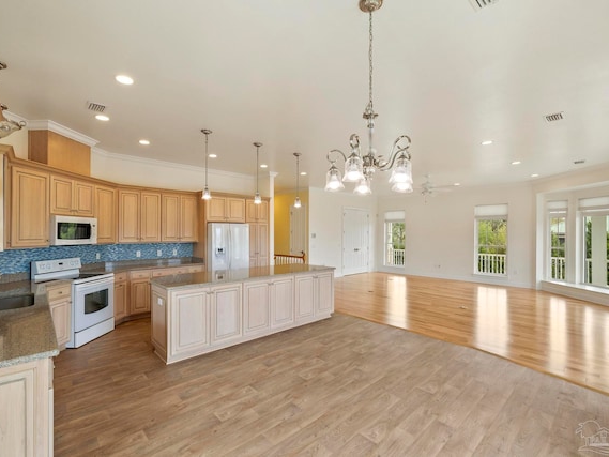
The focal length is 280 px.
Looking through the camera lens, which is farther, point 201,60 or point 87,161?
point 87,161

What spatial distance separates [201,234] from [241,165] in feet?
5.49

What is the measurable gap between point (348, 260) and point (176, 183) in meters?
6.14

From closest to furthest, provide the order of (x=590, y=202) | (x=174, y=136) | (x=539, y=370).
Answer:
(x=539, y=370), (x=174, y=136), (x=590, y=202)

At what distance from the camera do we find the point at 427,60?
2386mm

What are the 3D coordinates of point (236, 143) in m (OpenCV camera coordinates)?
(-1.12, -1.37, 4.55)

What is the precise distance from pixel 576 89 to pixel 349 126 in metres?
2.27

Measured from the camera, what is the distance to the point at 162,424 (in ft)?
7.15

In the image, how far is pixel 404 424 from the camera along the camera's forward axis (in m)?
2.29

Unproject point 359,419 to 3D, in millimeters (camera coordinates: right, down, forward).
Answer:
(439, 1552, 2334)

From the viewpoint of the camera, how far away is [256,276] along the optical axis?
12.7ft

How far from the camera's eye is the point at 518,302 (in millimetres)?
6281

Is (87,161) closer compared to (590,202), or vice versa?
(87,161)

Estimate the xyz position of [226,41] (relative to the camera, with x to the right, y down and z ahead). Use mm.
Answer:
(-591, -1407, 2114)

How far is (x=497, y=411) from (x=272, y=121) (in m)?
3.77

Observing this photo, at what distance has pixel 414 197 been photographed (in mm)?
10034

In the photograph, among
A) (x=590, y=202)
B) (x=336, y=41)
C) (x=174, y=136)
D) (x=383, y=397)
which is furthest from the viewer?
(x=590, y=202)

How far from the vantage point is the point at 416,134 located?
13.7ft

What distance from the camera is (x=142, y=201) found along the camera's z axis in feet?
16.5

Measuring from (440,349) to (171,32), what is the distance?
4371 mm

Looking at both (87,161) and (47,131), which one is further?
(87,161)

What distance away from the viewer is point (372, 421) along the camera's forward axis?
2.31m

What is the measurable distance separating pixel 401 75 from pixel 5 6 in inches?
115
